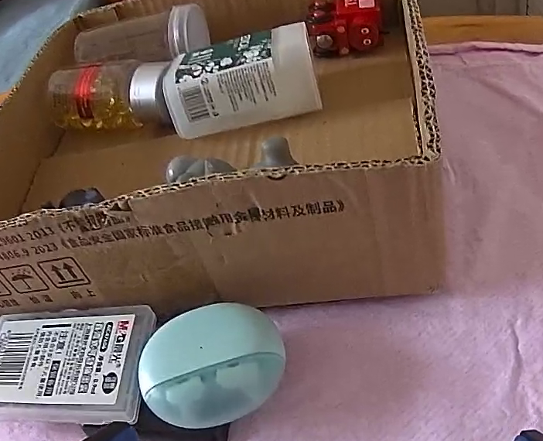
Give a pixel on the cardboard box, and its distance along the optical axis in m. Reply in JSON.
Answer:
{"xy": [223, 255], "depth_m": 0.233}

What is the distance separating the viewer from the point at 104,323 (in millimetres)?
254

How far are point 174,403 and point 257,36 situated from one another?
0.22 metres

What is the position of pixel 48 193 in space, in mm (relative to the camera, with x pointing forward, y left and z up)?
(346, 141, 20)

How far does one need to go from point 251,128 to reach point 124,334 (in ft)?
0.47

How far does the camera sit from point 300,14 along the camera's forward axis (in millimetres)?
410

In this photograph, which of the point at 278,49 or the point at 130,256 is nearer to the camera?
the point at 130,256

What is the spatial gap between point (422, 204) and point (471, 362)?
0.07 m

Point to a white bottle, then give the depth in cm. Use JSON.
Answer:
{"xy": [243, 81], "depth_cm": 30.9}

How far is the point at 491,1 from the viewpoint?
4.207 ft

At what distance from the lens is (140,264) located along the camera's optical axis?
24.1cm

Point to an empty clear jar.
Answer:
(138, 35)

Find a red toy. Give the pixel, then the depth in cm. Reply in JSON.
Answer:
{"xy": [347, 23], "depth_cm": 37.0}

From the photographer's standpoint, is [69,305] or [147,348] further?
[69,305]

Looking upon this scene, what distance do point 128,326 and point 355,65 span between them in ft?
0.74

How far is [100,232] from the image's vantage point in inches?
9.00

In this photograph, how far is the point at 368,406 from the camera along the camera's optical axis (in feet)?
0.72

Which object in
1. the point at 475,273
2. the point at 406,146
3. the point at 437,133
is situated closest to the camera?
the point at 437,133

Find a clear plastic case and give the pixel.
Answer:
(65, 367)

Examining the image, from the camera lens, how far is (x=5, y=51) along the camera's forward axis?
33.77 inches

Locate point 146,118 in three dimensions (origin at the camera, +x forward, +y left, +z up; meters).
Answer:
(0.350, 0.078, 0.064)

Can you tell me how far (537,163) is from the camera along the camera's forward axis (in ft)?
0.96

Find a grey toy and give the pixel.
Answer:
(192,168)
